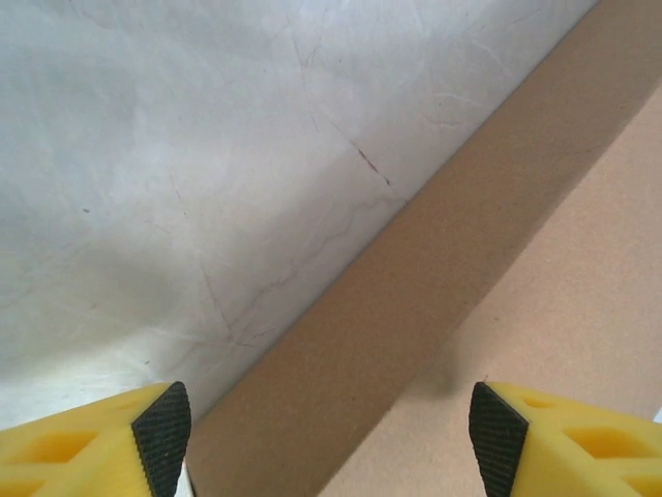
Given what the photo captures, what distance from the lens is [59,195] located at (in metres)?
0.09

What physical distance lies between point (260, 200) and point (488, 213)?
2.52 inches

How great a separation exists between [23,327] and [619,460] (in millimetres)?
116

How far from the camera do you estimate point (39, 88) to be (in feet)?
0.27

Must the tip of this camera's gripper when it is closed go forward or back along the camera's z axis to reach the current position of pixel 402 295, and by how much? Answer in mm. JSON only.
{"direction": "forward", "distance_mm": 18}

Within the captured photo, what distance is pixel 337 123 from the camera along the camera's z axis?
118 mm

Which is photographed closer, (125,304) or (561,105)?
(125,304)

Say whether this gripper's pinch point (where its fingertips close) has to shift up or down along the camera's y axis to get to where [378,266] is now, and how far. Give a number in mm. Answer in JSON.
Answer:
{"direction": "up", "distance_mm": 30}

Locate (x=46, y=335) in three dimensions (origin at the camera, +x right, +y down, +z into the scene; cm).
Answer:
(-6.5, 2.0, 9.4)

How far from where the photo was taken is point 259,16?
98 millimetres

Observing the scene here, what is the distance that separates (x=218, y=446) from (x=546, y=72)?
166 millimetres

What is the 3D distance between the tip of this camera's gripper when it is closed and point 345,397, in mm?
5

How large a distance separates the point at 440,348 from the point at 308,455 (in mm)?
38

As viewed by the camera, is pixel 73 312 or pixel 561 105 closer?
pixel 73 312

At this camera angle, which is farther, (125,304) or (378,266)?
(378,266)

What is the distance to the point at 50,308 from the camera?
0.303ft

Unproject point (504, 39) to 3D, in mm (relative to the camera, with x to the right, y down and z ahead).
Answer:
(63, -74, 143)

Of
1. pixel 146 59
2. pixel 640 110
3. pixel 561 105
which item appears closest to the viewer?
pixel 146 59

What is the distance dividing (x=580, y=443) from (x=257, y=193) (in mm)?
90

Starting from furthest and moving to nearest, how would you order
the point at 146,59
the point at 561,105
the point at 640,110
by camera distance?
the point at 561,105, the point at 640,110, the point at 146,59

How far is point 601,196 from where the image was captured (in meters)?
0.11

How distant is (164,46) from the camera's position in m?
0.09

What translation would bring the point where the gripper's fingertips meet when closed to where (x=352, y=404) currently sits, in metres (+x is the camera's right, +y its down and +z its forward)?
(0.005, 0.001, 0.001)

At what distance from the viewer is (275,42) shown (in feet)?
0.34

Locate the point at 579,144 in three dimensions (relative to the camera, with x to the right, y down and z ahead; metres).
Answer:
(0.071, -0.029, 0.112)

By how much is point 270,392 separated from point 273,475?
23 millimetres

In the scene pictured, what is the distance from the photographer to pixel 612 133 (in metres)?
0.11
